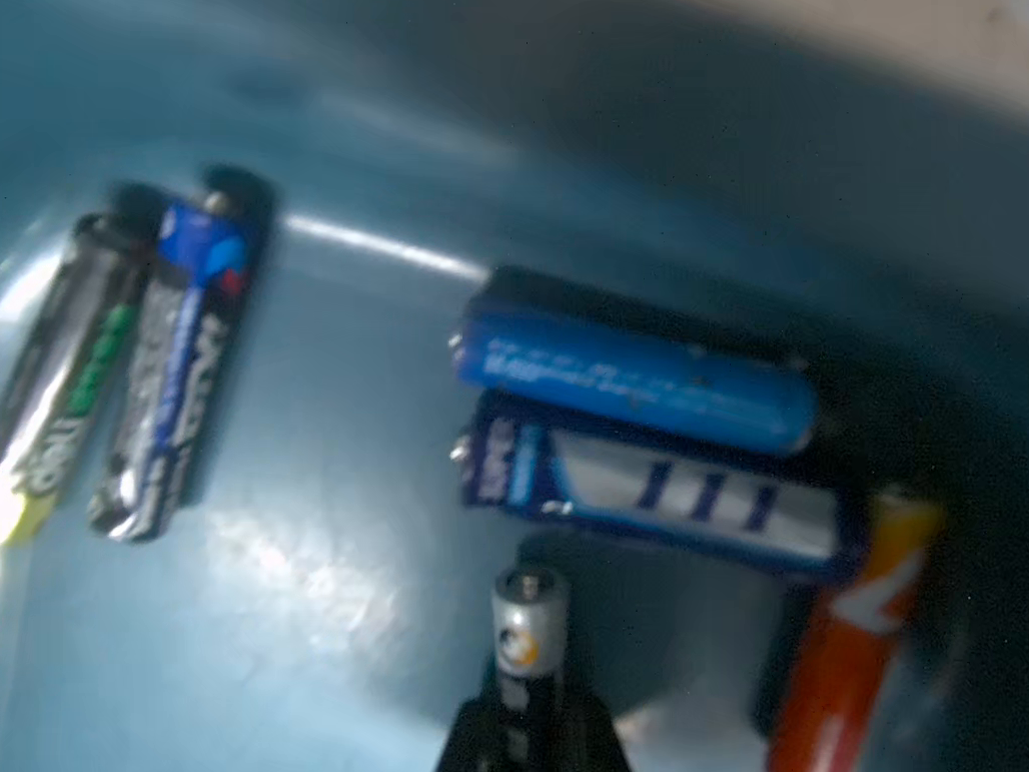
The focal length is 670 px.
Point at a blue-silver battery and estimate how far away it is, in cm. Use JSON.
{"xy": [179, 369], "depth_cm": 8.4}
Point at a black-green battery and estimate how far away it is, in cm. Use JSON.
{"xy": [49, 390], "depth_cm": 8.2}
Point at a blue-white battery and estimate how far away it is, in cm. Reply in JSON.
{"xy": [655, 490], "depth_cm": 7.8}
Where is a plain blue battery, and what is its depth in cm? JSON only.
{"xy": [635, 374], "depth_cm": 7.7}
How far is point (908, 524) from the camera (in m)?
0.081
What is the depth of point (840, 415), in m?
0.086
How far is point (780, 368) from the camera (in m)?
0.080
